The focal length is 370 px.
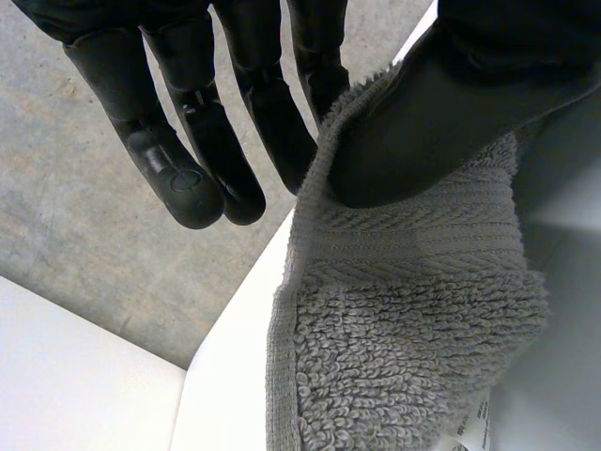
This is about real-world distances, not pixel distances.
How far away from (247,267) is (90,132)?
1.124 feet

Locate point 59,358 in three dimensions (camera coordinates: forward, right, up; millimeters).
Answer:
(525, -348, -187)

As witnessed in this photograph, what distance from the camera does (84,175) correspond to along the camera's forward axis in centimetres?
60.3

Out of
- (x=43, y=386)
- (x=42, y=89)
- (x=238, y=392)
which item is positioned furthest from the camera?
(x=42, y=89)

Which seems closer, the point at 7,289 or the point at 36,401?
the point at 36,401

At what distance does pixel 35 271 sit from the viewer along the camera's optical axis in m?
0.615

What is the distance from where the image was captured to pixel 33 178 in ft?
1.935

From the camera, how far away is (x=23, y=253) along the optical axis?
60.7cm

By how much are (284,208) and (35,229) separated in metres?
0.416

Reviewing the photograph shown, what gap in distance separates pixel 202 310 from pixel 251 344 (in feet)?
0.884

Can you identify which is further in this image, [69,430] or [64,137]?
[64,137]

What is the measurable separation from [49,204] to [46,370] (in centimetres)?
26.5

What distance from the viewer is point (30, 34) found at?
0.555 metres

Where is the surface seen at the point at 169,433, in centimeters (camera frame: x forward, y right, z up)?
(51.0, -18.4, -28.6)

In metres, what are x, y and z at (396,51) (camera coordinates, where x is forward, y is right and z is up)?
(0.663, 0.172, 0.321)

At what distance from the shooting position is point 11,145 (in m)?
0.576

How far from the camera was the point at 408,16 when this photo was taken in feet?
2.157

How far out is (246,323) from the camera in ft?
1.647

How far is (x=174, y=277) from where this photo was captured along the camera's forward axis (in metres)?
0.658

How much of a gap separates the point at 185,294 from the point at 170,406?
18.6 centimetres

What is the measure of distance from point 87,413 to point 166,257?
0.859ft

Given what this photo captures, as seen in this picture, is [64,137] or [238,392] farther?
[64,137]

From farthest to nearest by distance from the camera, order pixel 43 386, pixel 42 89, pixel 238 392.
1. pixel 42 89
2. pixel 43 386
3. pixel 238 392
